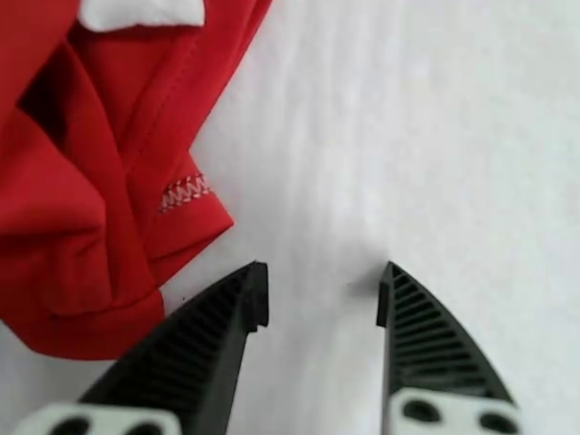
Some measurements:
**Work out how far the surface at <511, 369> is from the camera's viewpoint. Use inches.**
4.7 in

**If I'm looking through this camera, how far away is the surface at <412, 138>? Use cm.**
11.7 cm

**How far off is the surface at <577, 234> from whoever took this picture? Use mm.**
113 mm

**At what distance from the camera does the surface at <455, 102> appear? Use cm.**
11.4 cm

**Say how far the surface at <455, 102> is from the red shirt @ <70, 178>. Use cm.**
9.7 cm

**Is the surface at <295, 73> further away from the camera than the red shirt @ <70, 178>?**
yes

